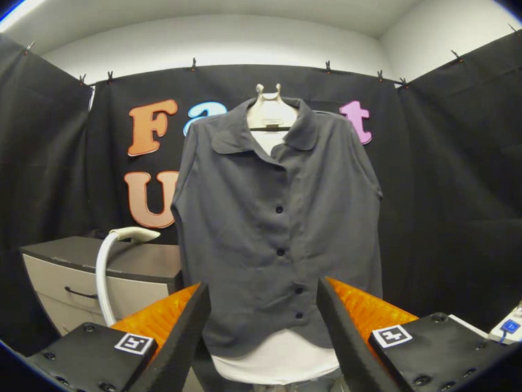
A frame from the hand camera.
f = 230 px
What is the distance between the camera and the point at (289, 116) in cm? Don't use digits.

Fifty-one centimetres

I want to know how far the dark grey button-up shirt at (278, 224) is from the camera. In cm, please. Don't use digits.

Forty-five centimetres

How do the point at (416, 106) and the low cabinet at (134, 293) compare, which is closer to the camera?

The low cabinet at (134, 293)

How far from the camera would you say the pale mannequin torso at (280, 359) is in cm? Don't use digits.

Forty centimetres

Estimate the true distance between the dark grey button-up shirt at (278, 224) and the low cabinet at (134, 293). In cm, please. Don't use digits.

Thirty-seven centimetres

which of the point at (394, 182) and the point at (105, 273) does the camera see from farther away

The point at (394, 182)

the depth at the point at (140, 182) in cm? Don't use digits.

One hundred six centimetres

Next: the point at (349, 88) or the point at (313, 359), which is closer to the camera?

The point at (313, 359)

